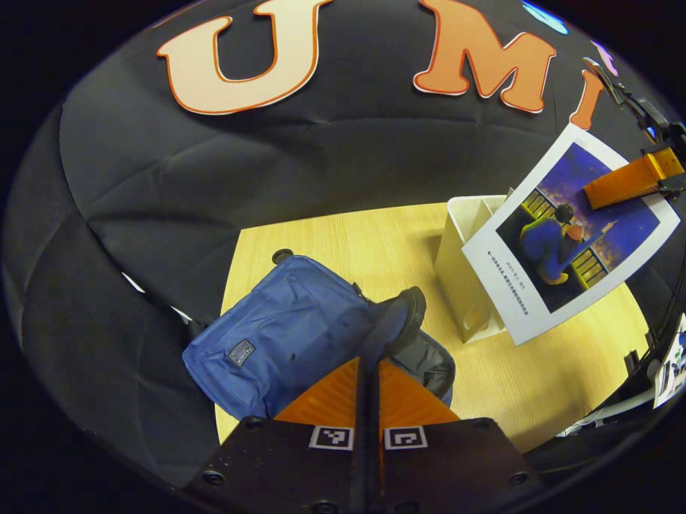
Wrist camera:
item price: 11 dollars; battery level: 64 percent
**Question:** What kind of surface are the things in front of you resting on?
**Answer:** They are resting on a light wooden tabletop.

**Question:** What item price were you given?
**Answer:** The item price is 11 dollars.

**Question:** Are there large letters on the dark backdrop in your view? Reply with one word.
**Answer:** Yes

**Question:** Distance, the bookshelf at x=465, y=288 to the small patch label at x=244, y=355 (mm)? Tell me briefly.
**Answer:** Approximately 385 mm.

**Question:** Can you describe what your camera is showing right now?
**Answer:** My gripper is at a blue bag, while another orange-fingered gripper holds an illustrated sheet or book near a cream-colored holder, with large letters on the dark backdrop behind.

